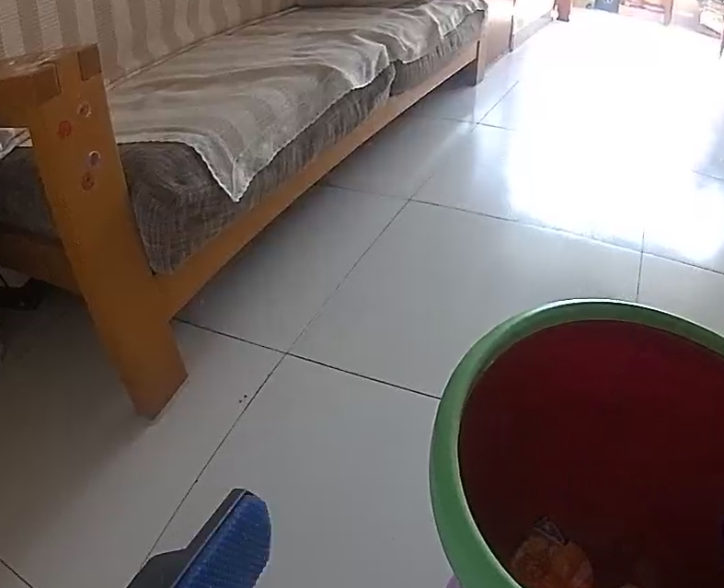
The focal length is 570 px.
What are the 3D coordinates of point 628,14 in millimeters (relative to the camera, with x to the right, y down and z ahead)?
(2063, -2407, 3931)

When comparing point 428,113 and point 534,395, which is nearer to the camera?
point 534,395

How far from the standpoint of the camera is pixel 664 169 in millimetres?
1574

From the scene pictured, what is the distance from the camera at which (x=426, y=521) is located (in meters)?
0.732

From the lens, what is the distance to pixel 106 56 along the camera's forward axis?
119.1cm

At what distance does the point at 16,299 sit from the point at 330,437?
2.905 feet

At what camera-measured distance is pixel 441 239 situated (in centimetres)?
127.8

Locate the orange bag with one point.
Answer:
[559, 571]

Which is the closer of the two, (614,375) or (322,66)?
(614,375)

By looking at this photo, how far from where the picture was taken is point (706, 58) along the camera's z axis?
290.9 cm

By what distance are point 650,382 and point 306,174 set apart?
37.71 inches

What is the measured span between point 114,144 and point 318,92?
486 mm

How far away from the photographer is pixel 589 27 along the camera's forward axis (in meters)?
3.354

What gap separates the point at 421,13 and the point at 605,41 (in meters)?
2.021

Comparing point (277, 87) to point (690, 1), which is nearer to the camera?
point (277, 87)

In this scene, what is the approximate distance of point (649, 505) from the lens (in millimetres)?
387

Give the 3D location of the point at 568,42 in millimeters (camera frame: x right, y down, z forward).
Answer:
(1111, -1482, 2888)

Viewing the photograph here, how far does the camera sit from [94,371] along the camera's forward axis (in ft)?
3.341
